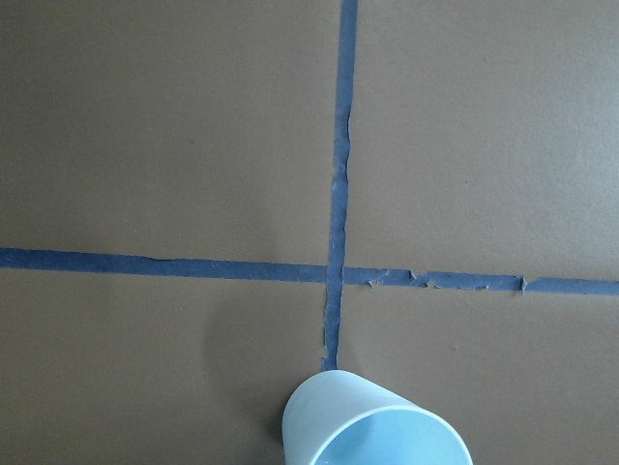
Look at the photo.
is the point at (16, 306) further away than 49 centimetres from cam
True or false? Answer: false
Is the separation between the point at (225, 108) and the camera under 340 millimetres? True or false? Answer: true
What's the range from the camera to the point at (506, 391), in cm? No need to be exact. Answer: 29 centimetres
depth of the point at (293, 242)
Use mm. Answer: 252 millimetres
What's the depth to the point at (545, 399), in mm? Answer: 292 millimetres
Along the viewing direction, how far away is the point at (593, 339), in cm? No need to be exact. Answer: 30 centimetres
